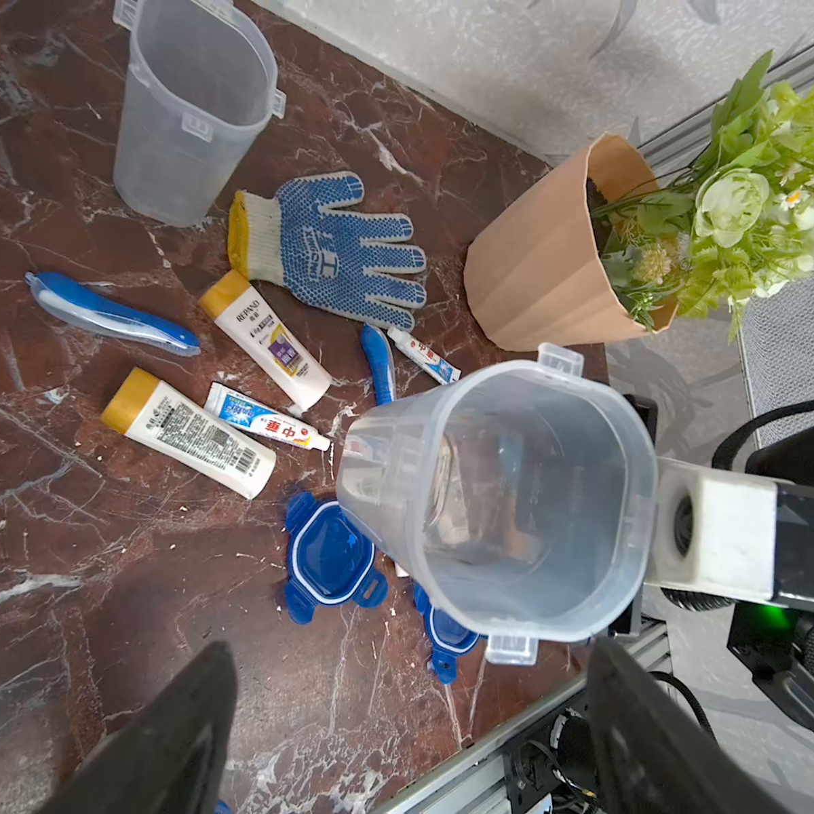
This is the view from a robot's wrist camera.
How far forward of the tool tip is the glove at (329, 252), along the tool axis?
15.4 inches
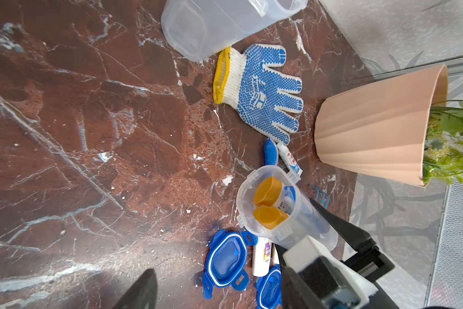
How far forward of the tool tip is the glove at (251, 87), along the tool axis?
10.4 inches
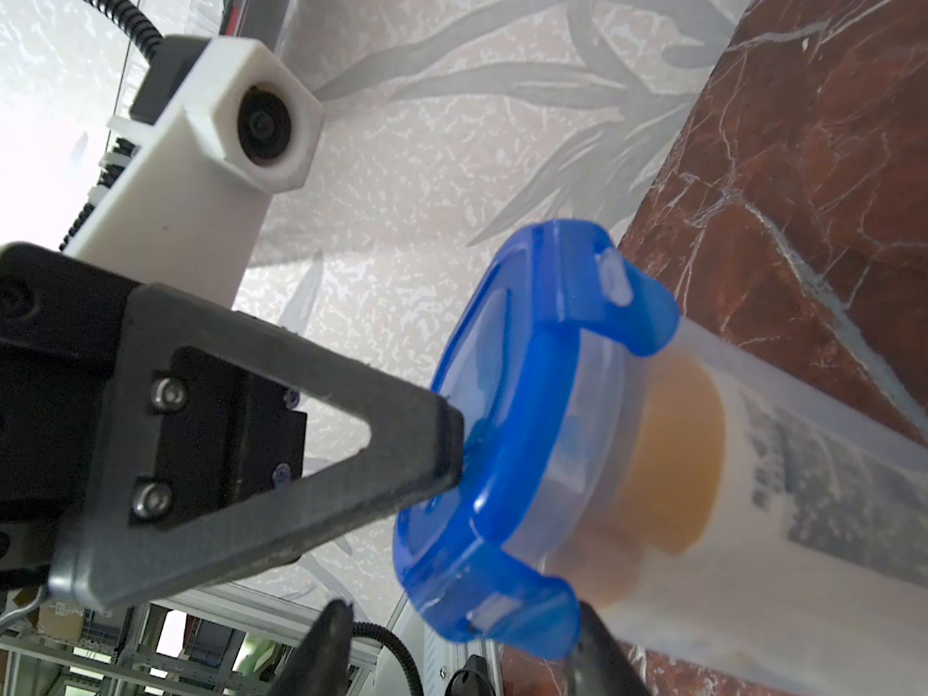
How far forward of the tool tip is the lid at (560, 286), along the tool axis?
0.9 inches
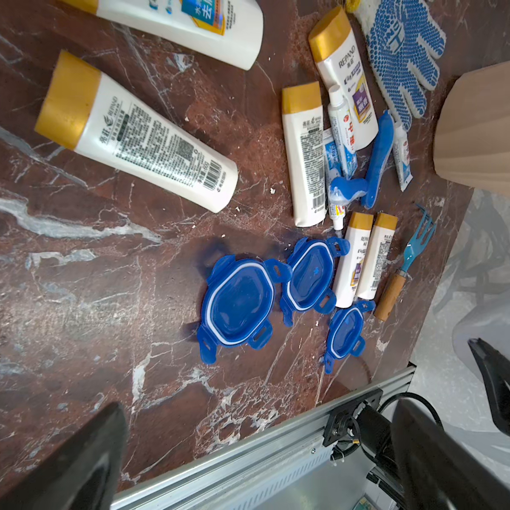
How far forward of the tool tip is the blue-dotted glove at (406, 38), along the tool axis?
13.2 inches
